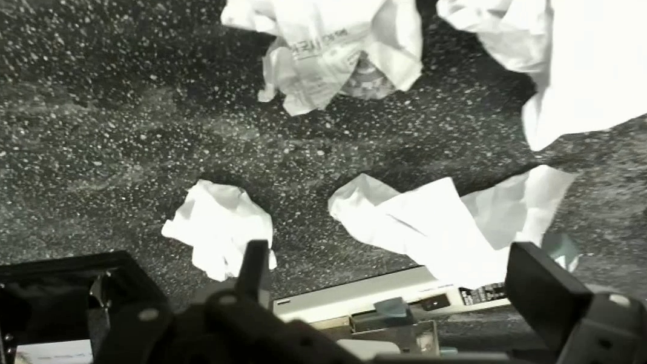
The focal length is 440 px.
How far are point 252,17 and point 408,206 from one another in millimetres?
142

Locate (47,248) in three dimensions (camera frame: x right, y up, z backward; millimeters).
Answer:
(-251, -60, -393)

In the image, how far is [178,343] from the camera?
10.6 cm

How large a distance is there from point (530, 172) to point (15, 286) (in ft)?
1.516

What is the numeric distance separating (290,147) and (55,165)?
172 millimetres

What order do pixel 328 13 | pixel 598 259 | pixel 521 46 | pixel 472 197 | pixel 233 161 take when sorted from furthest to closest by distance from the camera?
pixel 598 259
pixel 472 197
pixel 233 161
pixel 521 46
pixel 328 13

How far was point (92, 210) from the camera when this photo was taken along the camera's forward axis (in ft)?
1.169

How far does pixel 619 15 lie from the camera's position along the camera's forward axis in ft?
0.680

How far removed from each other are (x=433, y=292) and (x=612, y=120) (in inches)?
9.27

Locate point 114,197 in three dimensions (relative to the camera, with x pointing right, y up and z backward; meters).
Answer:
(-0.166, -0.012, -0.345)

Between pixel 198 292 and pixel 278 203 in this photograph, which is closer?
pixel 278 203

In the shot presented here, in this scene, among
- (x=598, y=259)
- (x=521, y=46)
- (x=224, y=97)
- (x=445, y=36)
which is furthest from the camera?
(x=598, y=259)

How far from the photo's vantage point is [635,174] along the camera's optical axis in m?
0.352

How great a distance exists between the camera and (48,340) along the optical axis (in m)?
0.492

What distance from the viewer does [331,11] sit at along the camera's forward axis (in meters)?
0.196

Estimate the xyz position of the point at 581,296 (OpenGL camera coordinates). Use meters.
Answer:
(0.071, -0.032, -0.124)

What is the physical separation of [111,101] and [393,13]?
18.3 cm

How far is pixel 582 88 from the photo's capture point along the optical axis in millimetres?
234

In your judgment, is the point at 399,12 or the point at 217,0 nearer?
the point at 399,12

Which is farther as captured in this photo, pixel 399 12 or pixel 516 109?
pixel 516 109

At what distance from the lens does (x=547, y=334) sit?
0.443 feet

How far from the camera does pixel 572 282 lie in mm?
129

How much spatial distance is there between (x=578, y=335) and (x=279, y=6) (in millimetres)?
169
